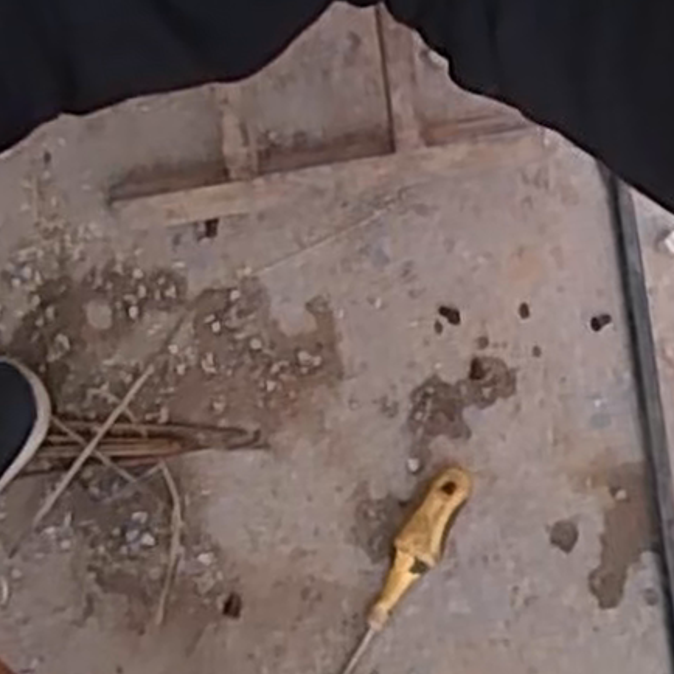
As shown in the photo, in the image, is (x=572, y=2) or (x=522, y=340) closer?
(x=572, y=2)

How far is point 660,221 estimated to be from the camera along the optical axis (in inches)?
32.16

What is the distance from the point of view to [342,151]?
2.725 feet

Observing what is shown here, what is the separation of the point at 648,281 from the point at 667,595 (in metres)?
0.214

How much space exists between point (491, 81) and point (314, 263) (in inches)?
13.67

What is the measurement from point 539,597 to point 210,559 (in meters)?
0.219

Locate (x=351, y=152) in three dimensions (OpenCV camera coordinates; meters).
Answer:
(0.011, -0.130, 0.832)

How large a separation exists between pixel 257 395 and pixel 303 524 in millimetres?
92

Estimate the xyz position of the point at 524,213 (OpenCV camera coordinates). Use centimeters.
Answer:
(13.2, -8.7, 82.5)

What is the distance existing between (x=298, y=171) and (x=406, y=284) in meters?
0.107

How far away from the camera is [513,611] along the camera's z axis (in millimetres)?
766

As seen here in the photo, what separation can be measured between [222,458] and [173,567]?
0.078m

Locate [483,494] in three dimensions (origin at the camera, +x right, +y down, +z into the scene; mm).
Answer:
(99, 106, 781)

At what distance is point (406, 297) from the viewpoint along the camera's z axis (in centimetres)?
81.0

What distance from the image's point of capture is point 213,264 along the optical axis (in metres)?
0.813

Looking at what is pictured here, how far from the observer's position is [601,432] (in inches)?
31.07

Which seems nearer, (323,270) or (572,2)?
(572,2)

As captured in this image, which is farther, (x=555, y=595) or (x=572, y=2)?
(x=555, y=595)

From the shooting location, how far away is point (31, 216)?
82.4cm

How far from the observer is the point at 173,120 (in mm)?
833

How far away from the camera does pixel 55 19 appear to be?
0.458 m
